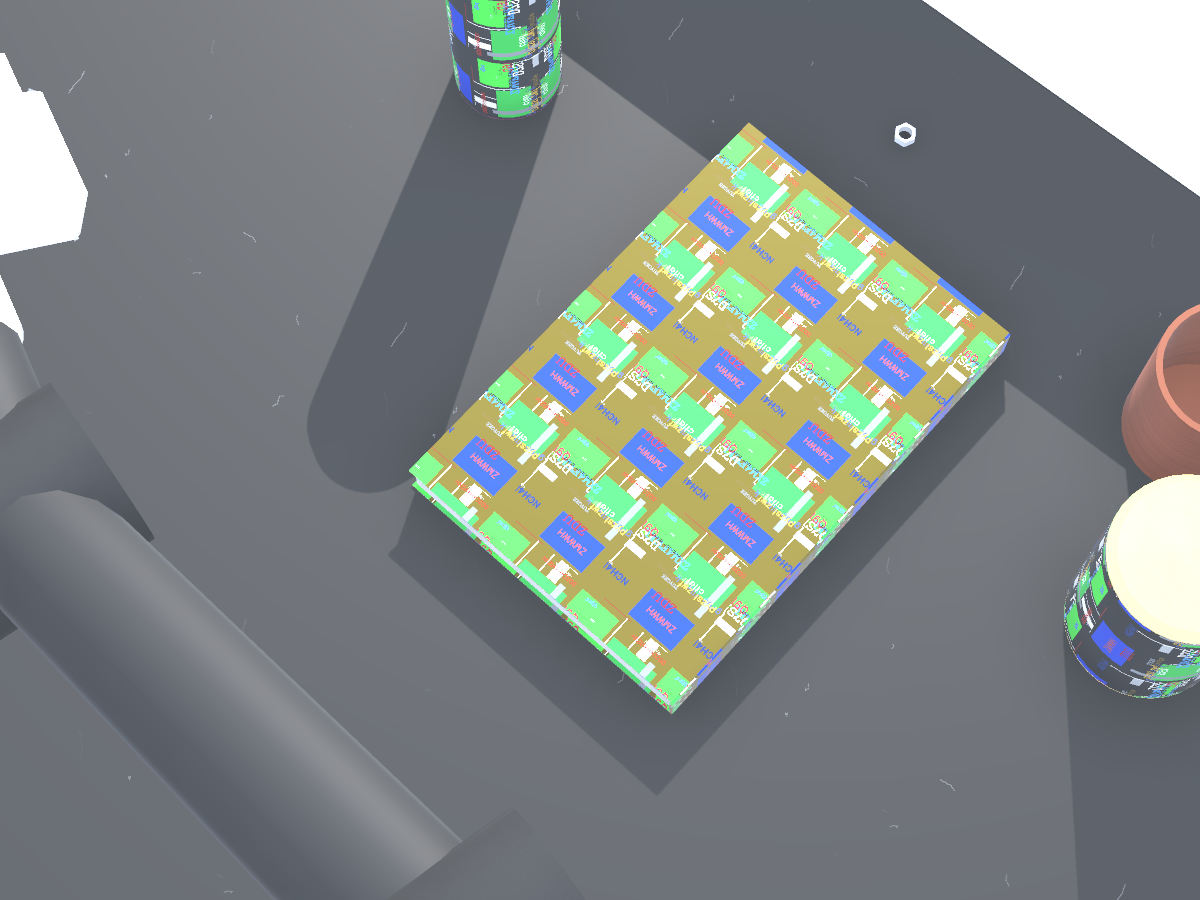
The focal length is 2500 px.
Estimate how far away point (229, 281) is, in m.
1.202
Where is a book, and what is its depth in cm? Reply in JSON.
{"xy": [709, 415], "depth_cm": 115.5}
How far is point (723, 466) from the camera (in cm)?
114.8
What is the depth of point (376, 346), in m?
1.191
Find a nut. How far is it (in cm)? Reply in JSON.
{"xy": [907, 129], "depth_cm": 122.4}
